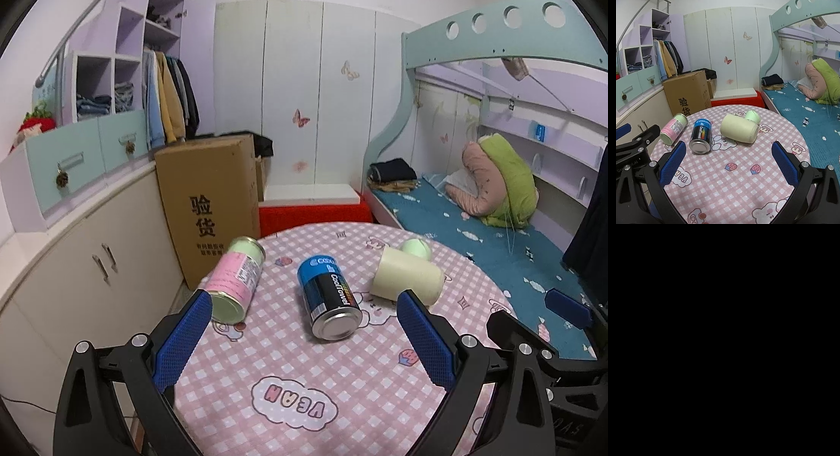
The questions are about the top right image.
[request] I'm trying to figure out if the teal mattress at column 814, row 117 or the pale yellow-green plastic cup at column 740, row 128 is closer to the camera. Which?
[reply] pale yellow-green plastic cup
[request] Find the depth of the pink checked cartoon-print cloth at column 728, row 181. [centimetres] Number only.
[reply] 23
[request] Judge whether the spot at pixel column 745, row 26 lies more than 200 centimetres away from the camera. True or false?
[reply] False
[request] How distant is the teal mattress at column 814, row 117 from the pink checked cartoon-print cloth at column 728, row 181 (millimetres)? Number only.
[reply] 1028
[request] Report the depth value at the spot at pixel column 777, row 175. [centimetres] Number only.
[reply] 21
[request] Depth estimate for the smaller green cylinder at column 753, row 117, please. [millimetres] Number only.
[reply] 366
